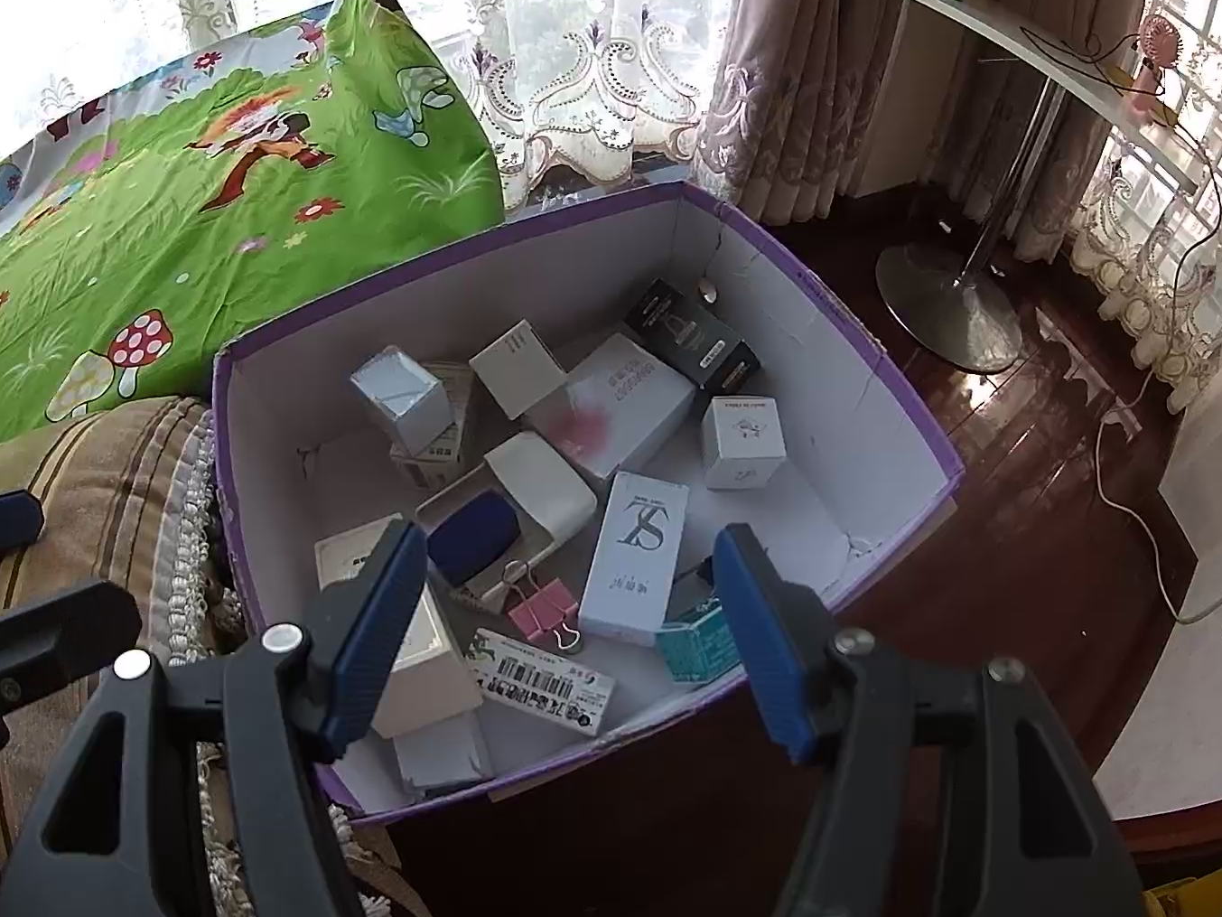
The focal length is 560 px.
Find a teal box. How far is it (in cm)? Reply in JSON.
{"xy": [693, 638], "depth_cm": 22.6}
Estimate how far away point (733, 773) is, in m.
0.615
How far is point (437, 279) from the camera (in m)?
0.302
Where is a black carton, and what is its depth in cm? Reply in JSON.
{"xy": [688, 334], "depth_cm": 33.7}
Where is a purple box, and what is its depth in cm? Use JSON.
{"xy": [903, 408], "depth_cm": 23.7}
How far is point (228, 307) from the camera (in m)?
0.287
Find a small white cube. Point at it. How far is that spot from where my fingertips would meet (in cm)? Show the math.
Where the fingertips would meet: at (575, 536), depth ≈ 12.9 cm
Small white cube: at (740, 442), depth ≈ 30.3 cm
Forward = object depth - fingertip depth = 30.3 - 12.9 = 17.4 cm
Right of the fingertips ≈ 9.4 cm
Down from the fingertips ≈ -0.3 cm
Straight-line distance = sqrt(forward^2 + right^2 + down^2) = sqrt(17.4^2 + 9.4^2 + (-0.3)^2) = 19.8 cm
